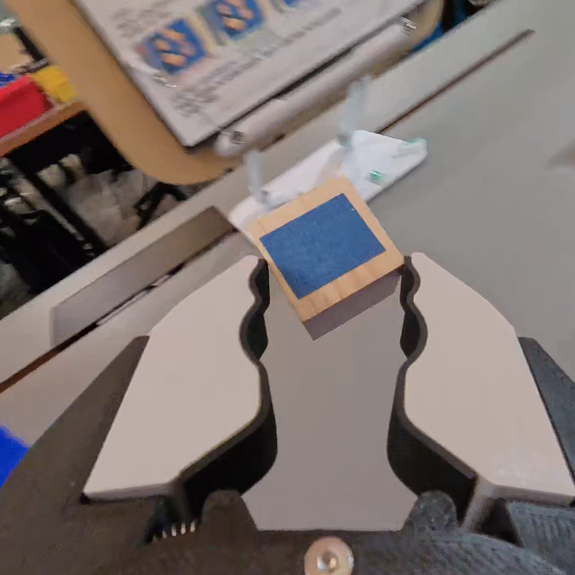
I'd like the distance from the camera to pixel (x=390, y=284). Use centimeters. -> 13.5 cm.
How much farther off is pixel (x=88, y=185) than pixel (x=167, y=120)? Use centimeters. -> 338.4 cm.
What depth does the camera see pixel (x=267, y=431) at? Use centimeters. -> 7.6 cm.
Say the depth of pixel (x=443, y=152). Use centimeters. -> 45.0 cm.
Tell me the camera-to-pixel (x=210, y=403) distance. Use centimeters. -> 7.9 cm.
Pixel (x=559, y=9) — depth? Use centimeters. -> 58.7 cm.
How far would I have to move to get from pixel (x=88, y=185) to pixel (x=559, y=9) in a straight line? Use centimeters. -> 377.7 cm.
